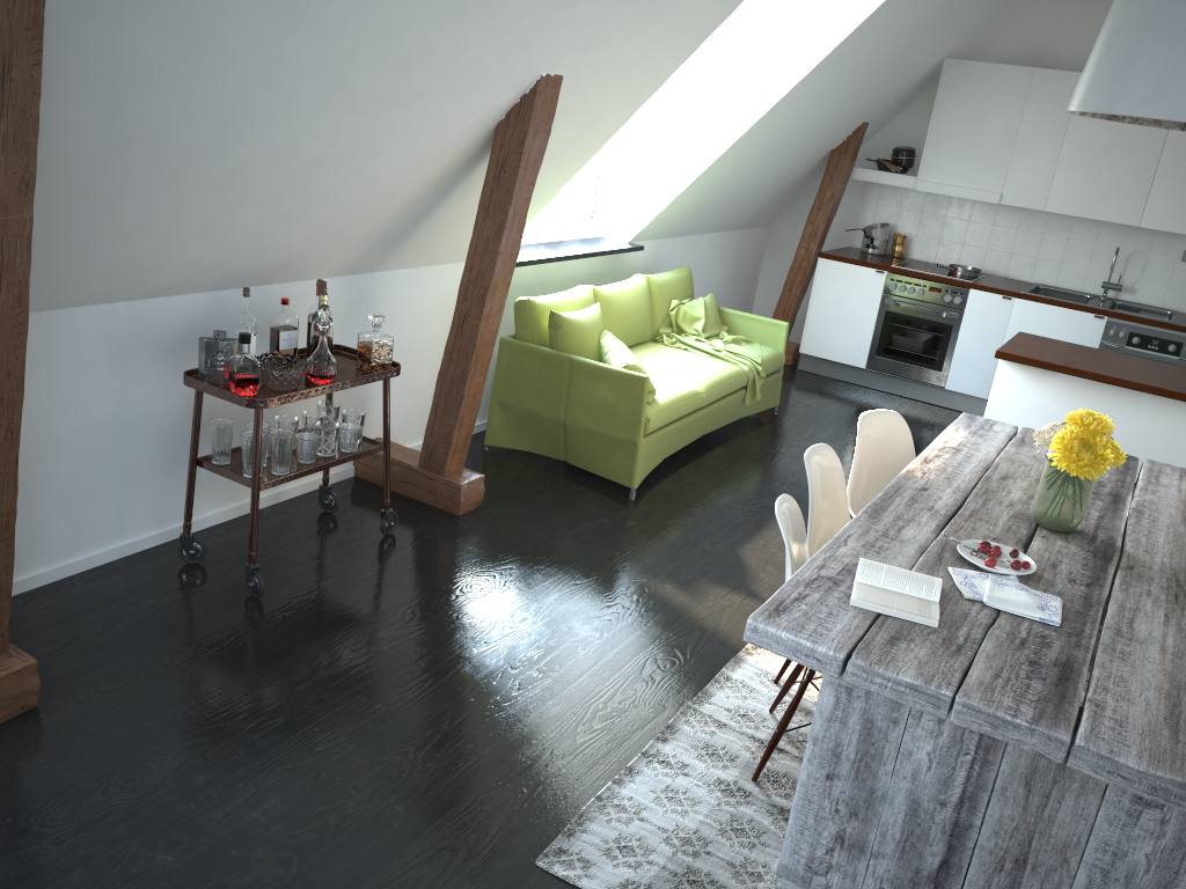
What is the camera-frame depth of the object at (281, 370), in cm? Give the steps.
Opposite edges: (260, 373), (303, 373)
Real size parallel to the image plane: about 15.2 cm
Size in pixels = 303 - 260 = 43 px
Focal length: about 1030 px
Depth = focal length * real size / size in pixels = 1030 * 15.2 / 43 = 364.1 cm
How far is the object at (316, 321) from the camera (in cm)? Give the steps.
Opposite edges: (326, 294), (308, 354)
Real size parallel to the image plane: about 23.1 cm
Size in pixels = sqrt((326 - 308)^2 + (354 - 294)^2) = 63 px
Depth = focal length * real size / size in pixels = 1030 * 23.1 / 63 = 377.7 cm
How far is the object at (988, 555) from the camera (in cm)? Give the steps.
Opposite edges: (969, 553), (1009, 560)
Real size parallel to the image plane: about 10.8 cm
Size in pixels = sqrt((1009 - 969)^2 + (560 - 553)^2) = 41 px
Depth = focal length * real size / size in pixels = 1030 * 10.8 / 41 = 271.3 cm
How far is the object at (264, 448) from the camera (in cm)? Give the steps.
Opposite edges: (249, 423), (250, 473)
Real size parallel to the image plane: about 17.9 cm
Size in pixels = sqrt((250 - 249)^2 + (473 - 423)^2) = 50 px
Depth = focal length * real size / size in pixels = 1030 * 17.9 / 50 = 368.7 cm
